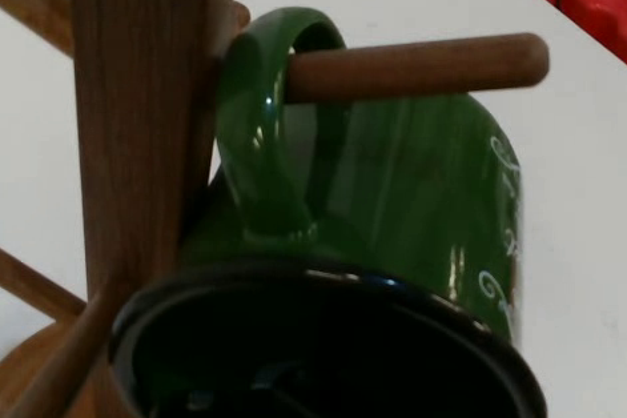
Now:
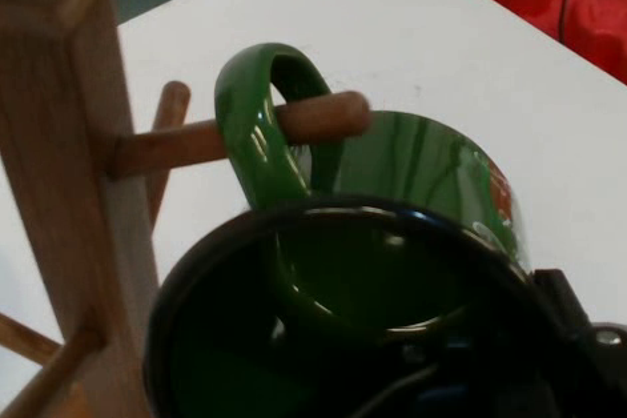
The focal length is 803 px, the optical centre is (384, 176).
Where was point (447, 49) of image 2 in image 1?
[449, 7]
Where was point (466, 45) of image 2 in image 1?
[468, 5]
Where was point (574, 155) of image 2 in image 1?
[573, 130]
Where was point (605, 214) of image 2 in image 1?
[601, 194]
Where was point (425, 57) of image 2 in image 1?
[426, 13]
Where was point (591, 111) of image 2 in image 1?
[591, 86]
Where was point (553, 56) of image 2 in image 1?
[555, 26]
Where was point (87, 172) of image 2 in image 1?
[184, 95]
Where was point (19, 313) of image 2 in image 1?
out of view
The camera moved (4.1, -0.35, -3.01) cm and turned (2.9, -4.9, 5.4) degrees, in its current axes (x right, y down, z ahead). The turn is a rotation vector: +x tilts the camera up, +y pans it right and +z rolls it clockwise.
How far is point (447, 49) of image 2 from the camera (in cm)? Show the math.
Match in image 1: (449, 7)
Lens distortion: small
With the camera's turn undone = (449, 7) rotated by (-2.9, 4.9, -5.4) degrees = (503, 39)
Disparity in x = 503 - 447 = 56 px
Pixels from centre = 503 - 384 = 119 px
Depth = (focal length * move right - pixels from centre * move ahead) / disparity = (803 * 4.1 - 119 * (-3.01)) / 56 = (3292.3 - (-358.19)) / 56 = 3650.49 / 56 = 65.2 cm
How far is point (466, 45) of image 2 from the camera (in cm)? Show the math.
Match in image 1: (468, 5)
Lens distortion: small
With the camera's turn undone = (468, 5) rotated by (-2.9, 4.9, -5.4) degrees = (522, 35)
Disparity in x = 522 - 466 = 56 px
Pixels from centre = 522 - 384 = 138 px
Depth = (focal length * move right - pixels from centre * move ahead) / disparity = (803 * 4.1 - 138 * (-3.01)) / 56 = (3292.3 - (-415.38)) / 56 = 3707.68 / 56 = 66.2 cm
